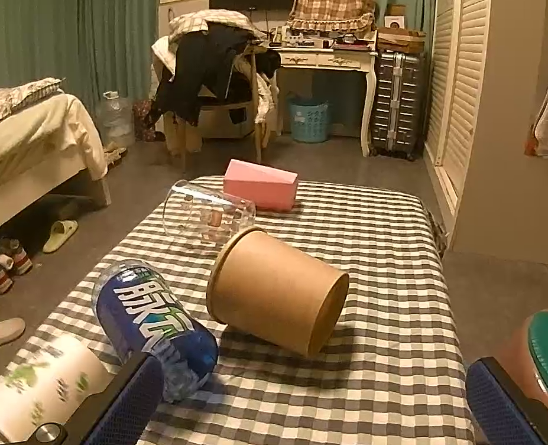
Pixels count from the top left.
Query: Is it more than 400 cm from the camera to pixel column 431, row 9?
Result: no
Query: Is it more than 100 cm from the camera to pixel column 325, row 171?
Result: yes
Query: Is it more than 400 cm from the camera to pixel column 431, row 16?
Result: no
